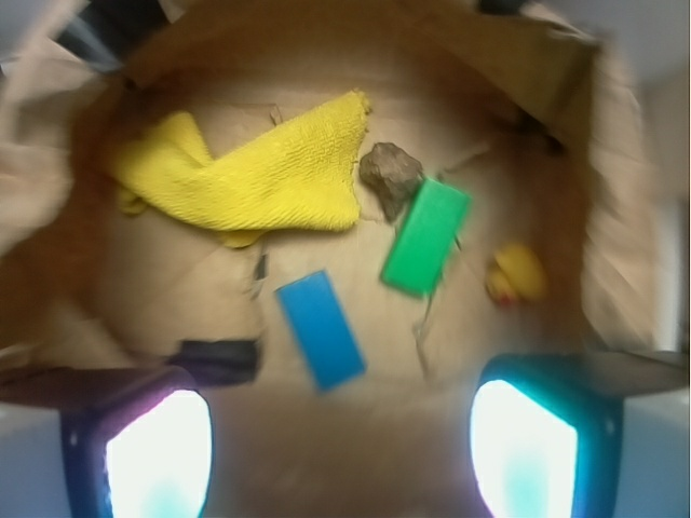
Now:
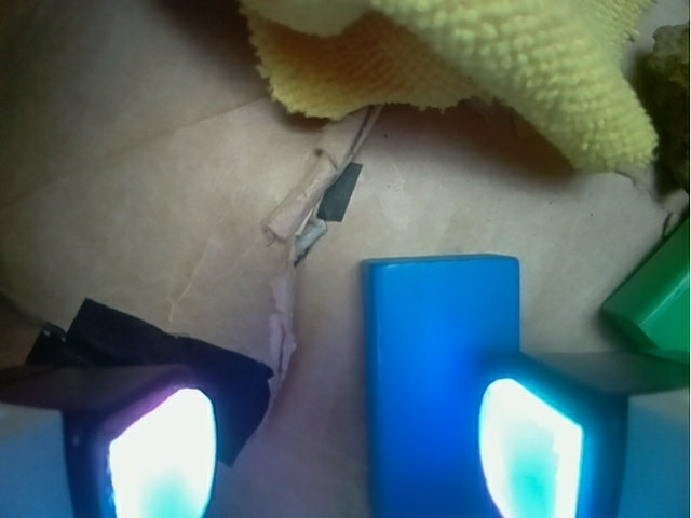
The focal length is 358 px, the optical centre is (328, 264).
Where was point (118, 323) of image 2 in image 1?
[195, 344]
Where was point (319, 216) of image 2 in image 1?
[258, 278]
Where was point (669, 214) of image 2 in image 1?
[396, 226]
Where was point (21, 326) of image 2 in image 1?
[155, 361]
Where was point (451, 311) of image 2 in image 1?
[310, 296]
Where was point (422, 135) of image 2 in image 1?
[285, 235]
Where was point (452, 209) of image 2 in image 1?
[306, 258]
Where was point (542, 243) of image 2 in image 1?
[346, 258]
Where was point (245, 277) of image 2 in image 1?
[237, 310]
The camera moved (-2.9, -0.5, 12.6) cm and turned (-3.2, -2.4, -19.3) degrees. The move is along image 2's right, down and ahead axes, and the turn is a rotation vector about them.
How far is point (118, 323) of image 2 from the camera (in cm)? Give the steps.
Same point in image 1: (195, 344)
Lens distortion: small
Without the rotation = (195, 344) rotated by (3.2, 2.4, 19.3) degrees = (197, 278)
Shift in x = 197 − 118 = 79 px
Pixels from centre = 197 − 328 = -131 px
Depth = (focal length × move right − pixels from centre × move ahead) ÷ shift = (358 × (-2.9) − (-131) × 12.6) ÷ 79 = (-1038.2 − (-1650.6)) ÷ 79 = 612.4 ÷ 79 = 7.8 cm
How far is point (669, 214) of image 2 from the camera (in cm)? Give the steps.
Same point in image 1: (396, 226)
Lens distortion: too large to triangulate
Depth by eye ≈ 8.1 cm
